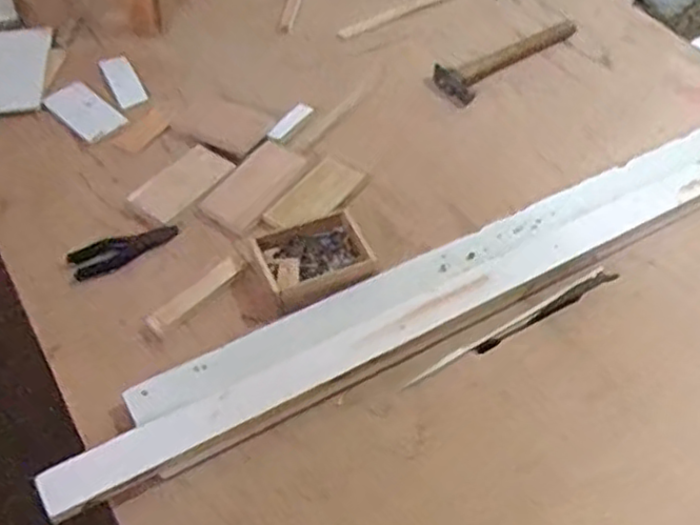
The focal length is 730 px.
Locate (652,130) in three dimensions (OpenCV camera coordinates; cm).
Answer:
(48.2, -20.8, 118.1)

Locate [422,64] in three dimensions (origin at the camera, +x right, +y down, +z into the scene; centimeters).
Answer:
(12.0, -32.4, 123.6)

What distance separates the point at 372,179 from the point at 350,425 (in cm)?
39.6

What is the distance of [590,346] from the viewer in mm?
917

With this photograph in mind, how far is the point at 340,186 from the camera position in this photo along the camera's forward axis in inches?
41.46

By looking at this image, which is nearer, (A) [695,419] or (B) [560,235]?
(A) [695,419]

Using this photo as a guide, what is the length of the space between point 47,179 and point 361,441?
59.7 centimetres

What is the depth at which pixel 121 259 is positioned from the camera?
1002mm

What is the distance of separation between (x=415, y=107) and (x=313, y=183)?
0.24 m

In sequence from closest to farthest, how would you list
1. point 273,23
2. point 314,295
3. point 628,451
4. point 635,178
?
point 628,451 < point 314,295 < point 635,178 < point 273,23

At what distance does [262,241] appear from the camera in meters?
0.97

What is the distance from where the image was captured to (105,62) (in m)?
1.24

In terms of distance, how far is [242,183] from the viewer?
1.06 m

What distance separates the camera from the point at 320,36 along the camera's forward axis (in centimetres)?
126.7

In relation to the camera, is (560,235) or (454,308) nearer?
(454,308)

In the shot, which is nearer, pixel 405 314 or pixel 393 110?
pixel 405 314

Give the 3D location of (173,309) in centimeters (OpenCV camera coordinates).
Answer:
(-22.6, 6.2, 93.5)

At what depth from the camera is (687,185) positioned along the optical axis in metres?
1.05

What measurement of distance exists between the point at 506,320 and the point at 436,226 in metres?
0.18

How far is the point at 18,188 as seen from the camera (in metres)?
1.05

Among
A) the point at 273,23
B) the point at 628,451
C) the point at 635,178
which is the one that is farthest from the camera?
the point at 273,23

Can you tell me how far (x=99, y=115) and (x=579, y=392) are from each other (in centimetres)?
83.1

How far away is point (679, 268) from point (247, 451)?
0.62m
